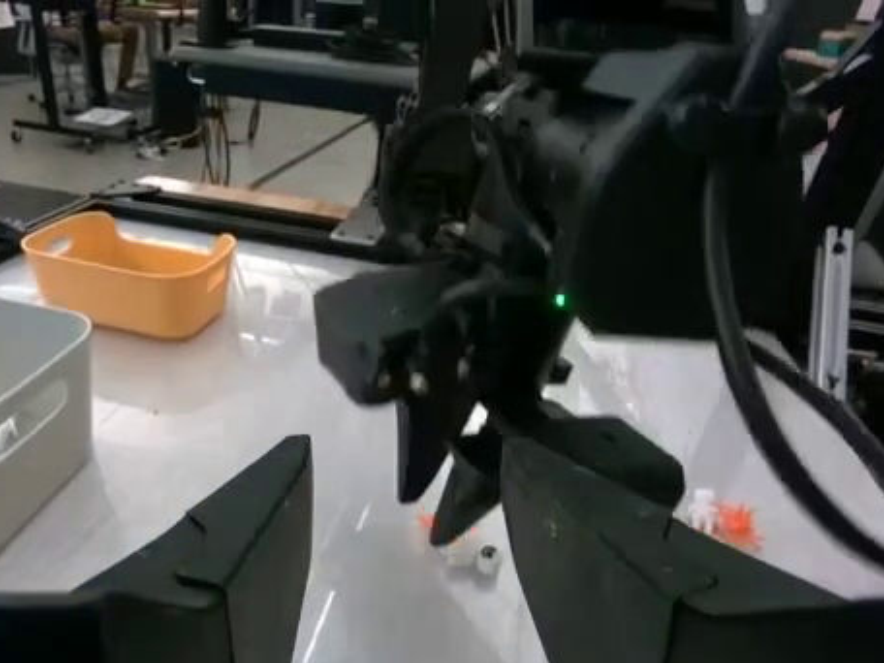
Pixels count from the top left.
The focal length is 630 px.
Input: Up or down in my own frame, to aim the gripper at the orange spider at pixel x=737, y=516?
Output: down
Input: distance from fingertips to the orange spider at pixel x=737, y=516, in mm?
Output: 311 millimeters
